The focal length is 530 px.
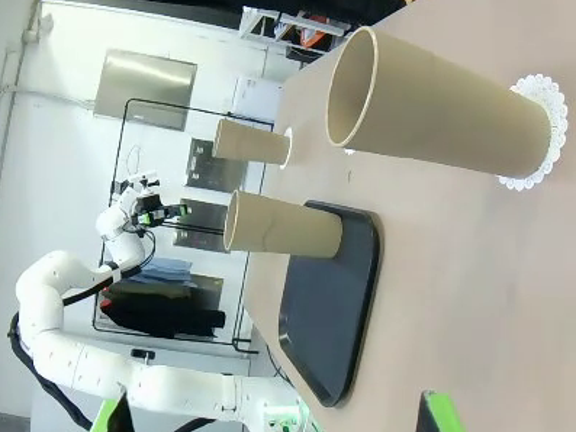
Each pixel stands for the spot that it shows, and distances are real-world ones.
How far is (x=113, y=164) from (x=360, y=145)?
4.725 m

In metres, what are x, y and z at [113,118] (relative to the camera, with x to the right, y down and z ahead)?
(-1.635, -0.946, 4.751)

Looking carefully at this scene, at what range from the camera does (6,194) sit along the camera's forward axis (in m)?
4.540

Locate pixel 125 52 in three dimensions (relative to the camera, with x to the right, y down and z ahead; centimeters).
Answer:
(-155.7, -160.5, 479.2)

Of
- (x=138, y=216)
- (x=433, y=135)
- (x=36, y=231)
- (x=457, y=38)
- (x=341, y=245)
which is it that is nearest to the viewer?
(x=433, y=135)

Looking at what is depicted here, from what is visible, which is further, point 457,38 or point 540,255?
point 457,38

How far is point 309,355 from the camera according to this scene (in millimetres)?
790

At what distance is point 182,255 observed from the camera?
191.26 inches

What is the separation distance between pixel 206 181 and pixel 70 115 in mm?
1474

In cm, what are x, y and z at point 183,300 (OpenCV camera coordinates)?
(-94.0, 75.7, 462.6)

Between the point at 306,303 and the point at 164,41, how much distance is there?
181.33 inches

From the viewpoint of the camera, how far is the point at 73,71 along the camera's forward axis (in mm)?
4686

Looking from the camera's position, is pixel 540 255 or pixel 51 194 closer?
pixel 540 255

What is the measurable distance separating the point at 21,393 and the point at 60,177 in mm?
2182

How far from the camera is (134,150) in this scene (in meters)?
4.776

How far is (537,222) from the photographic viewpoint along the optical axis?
0.371 metres

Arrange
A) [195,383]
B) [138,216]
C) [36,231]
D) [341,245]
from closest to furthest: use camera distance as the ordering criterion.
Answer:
1. [341,245]
2. [195,383]
3. [138,216]
4. [36,231]

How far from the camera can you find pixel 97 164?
4719 millimetres

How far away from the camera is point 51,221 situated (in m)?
4.622

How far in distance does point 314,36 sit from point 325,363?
3.393 m

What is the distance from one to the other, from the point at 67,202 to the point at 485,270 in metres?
4.788

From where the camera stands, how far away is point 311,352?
2.572ft

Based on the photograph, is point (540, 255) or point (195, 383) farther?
point (195, 383)
